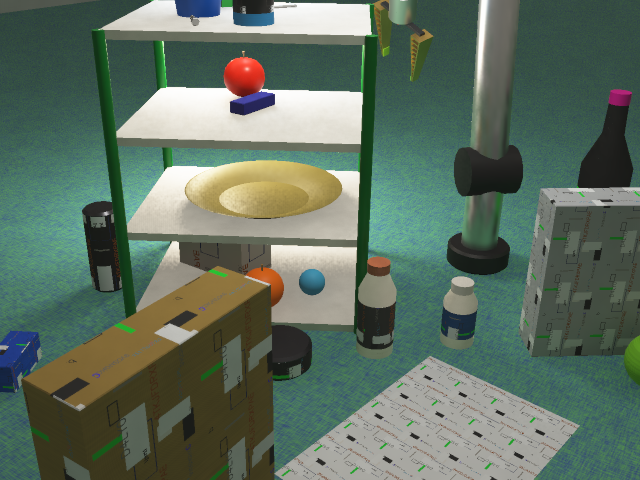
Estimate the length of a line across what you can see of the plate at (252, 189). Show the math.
Actual size ≈ 23.1 cm
Edges: (184, 189), (341, 189)
Size in pixels = 341 - 184 = 157 px
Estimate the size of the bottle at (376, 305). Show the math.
Actual size ≈ 13.9 cm
Edges: (374, 358), (378, 257)
Size in pixels = √((378 - 374)² + (358 - 257)²) = 101 px
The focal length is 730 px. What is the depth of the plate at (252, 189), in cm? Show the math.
Depth = focal length × actual size / size in pixels = 730 × 23.1 / 157 = 107.4 cm
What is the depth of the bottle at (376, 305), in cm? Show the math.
Depth = focal length × actual size / size in pixels = 730 × 13.9 / 101 = 100.5 cm
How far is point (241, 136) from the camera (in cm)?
93.2
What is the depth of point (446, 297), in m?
0.98
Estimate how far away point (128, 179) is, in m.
1.56
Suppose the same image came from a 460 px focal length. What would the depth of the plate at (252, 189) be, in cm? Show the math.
Depth = focal length × actual size / size in pixels = 460 × 23.1 / 157 = 67.7 cm
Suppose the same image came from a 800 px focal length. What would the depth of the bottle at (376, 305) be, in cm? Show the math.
Depth = focal length × actual size / size in pixels = 800 × 13.9 / 101 = 110.1 cm
